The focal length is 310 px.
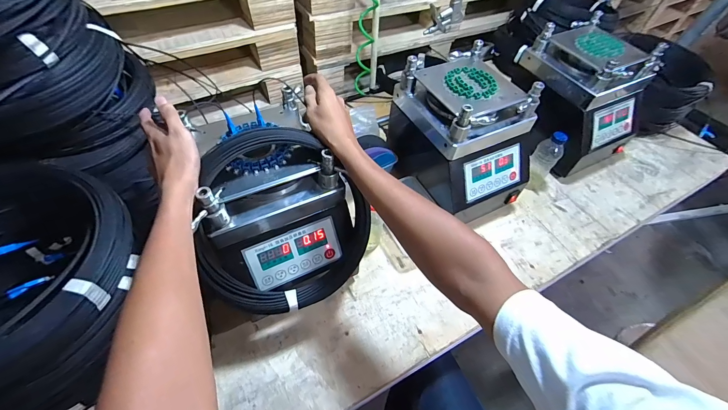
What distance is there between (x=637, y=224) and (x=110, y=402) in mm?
1091

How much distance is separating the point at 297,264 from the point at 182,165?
9.31 inches

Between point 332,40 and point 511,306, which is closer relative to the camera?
point 511,306

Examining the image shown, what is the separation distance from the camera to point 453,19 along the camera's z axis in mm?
696

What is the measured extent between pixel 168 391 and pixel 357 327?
1.368ft

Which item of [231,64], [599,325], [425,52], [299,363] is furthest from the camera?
[599,325]

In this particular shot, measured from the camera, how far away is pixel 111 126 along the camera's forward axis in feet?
1.844

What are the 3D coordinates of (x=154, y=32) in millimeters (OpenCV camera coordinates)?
(-584, -480, 876)

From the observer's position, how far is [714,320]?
82.3 centimetres

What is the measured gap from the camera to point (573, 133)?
0.810 meters

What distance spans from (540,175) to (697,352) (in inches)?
22.26

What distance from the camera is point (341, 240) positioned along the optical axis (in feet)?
1.820

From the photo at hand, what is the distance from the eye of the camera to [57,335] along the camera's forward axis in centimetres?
34.4

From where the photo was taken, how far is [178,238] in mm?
331

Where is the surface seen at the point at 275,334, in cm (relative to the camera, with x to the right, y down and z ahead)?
(-16.6, 24.4, 59.3)

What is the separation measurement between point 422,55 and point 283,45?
1.799 feet

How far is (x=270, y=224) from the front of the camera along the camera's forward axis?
0.497 meters

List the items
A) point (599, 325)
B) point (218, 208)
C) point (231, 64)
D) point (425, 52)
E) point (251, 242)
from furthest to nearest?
point (599, 325) > point (425, 52) > point (231, 64) > point (251, 242) > point (218, 208)

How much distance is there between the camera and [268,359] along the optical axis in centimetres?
56.8

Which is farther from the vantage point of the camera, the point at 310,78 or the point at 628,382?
the point at 310,78

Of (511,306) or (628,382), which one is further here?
(511,306)

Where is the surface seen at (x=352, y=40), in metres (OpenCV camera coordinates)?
(-0.038, -0.525, 1.007)

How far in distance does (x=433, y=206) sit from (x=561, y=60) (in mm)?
688
